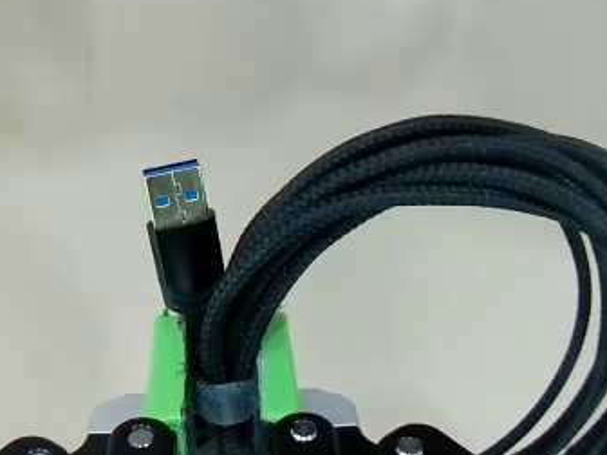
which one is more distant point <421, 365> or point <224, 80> point <421, 365>
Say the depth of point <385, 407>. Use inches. 17.5 in
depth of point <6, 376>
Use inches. 15.8 in
